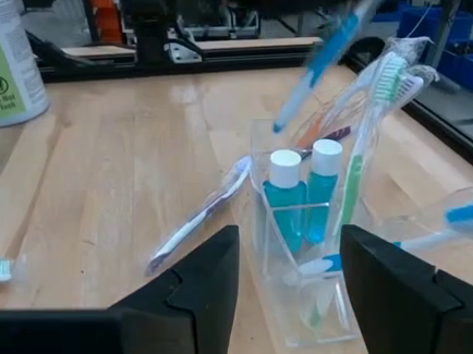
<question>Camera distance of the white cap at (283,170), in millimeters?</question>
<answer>~241 millimeters</answer>
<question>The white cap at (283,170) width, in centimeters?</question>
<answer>~2.1 centimeters</answer>
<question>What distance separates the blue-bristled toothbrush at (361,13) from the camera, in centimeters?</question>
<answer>~23.2 centimeters</answer>
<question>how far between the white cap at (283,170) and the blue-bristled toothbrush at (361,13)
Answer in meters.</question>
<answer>~0.116 meters</answer>
